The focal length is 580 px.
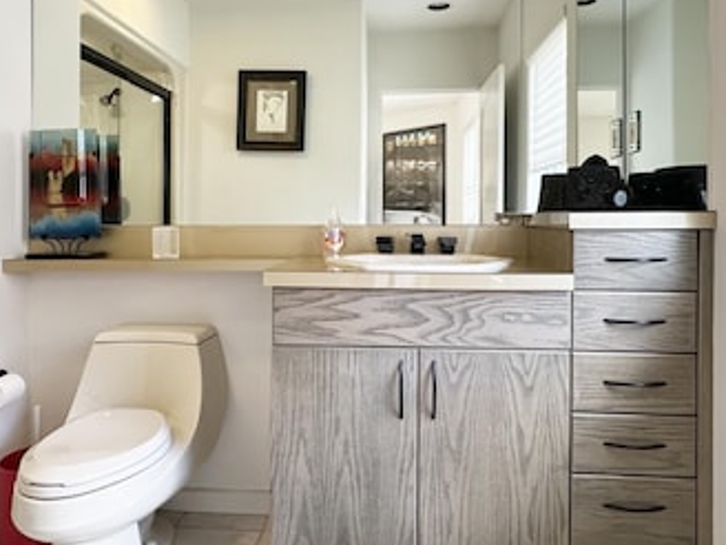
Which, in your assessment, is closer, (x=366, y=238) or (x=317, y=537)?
(x=317, y=537)

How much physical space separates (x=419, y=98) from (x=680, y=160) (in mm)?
877

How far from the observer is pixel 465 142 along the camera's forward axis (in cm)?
207

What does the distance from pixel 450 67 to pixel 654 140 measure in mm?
725

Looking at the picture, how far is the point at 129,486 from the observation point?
1.55 m

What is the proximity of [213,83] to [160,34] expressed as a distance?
29cm

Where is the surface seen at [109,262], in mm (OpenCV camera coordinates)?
(-874, -46, 2012)

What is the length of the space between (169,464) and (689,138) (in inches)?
67.3

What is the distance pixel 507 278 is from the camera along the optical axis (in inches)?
58.6

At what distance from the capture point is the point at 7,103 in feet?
6.47

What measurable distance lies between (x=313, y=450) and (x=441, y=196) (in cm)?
98

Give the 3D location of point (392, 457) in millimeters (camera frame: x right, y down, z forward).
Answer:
(78, 473, 1586)

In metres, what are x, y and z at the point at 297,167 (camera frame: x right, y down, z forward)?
(-0.24, -0.40, 2.13)

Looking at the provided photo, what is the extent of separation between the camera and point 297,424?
160 cm

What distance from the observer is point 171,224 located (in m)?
2.18

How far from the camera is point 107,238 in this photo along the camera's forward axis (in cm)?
222

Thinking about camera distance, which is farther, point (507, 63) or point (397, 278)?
point (507, 63)

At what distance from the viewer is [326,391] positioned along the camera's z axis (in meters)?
1.59

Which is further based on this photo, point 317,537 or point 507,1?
point 507,1

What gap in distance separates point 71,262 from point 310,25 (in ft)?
3.93

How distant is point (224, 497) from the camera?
7.23 feet
